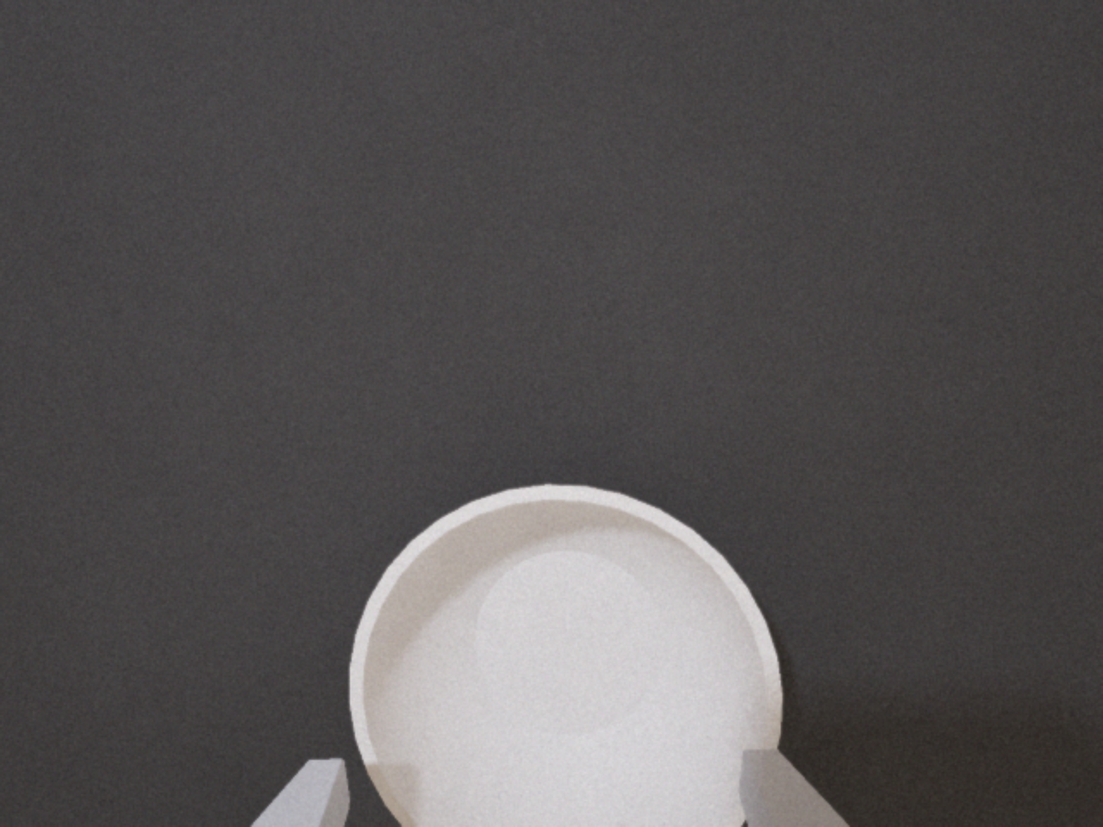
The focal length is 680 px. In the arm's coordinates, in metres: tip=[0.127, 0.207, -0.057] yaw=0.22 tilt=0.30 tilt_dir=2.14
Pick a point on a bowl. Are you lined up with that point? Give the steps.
Bowl: pixel (562, 669)
Spot straight below the gripper: (560, 680)
Error right in the picture: about 0.001 m
Error up in the picture: about 0.003 m
Picture right, in the arm's axes = (cos(yaw), sin(yaw)) = (cos(0.22), sin(0.22)) = (0.976, 0.218)
Picture up, in the arm's axes = (-sin(yaw), cos(yaw)) = (-0.218, 0.976)
Move = error right * picture right + error up * picture up = 0.001 * (0.976, 0.218) + 0.003 * (-0.218, 0.976) = (0.000, 0.003) m
Goal = tip + move = (0.127, 0.207) + (0.000, 0.003) = (0.127, 0.210) m
Distance to move = sqrt(0.000^2 + 0.003^2) = 0.003 m
Lined up (within 0.02 m)? 0.003 < 0.02, so yes
